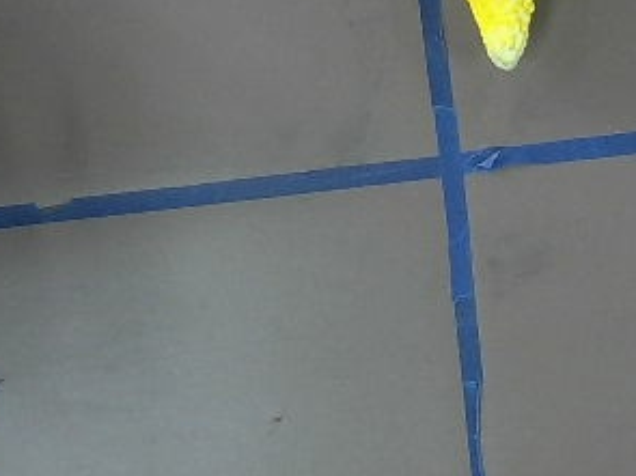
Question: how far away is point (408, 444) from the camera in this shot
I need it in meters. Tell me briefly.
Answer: Approximately 0.471 m.

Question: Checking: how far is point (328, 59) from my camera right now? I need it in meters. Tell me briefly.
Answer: Looks like 0.450 m.

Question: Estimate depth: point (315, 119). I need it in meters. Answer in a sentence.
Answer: The depth is 0.455 m.

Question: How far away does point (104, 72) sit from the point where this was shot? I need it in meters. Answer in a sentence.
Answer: It's 0.462 m away.

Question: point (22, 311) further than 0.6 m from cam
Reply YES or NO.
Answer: NO

